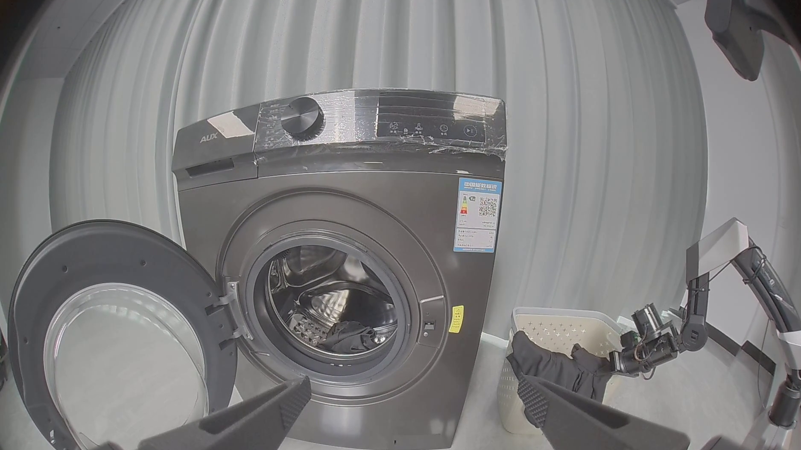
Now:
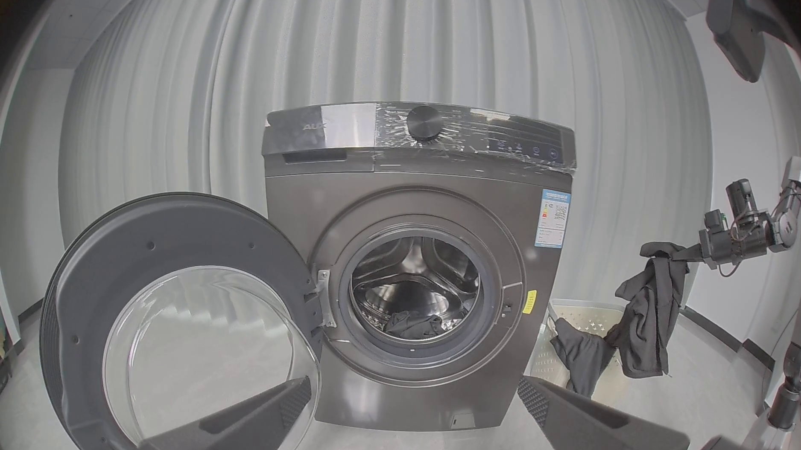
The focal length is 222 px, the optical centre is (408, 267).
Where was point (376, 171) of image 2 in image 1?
[260, 177]
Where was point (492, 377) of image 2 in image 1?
[426, 400]
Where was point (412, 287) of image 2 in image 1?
[361, 294]
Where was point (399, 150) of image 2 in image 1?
[279, 151]
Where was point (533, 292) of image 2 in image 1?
[459, 307]
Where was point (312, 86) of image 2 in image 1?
[266, 89]
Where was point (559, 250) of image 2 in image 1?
[491, 255]
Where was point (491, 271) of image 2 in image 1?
[399, 282]
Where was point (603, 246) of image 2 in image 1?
[585, 246]
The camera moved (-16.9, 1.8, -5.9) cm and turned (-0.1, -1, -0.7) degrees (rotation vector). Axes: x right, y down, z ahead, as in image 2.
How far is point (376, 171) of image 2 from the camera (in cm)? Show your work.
Match in image 1: (260, 177)
Lens distortion: too large to triangulate
Depth ≈ 35.7 cm
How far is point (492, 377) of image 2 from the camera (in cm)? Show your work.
Match in image 1: (426, 400)
Lens distortion: too large to triangulate
Depth ≈ 51.3 cm
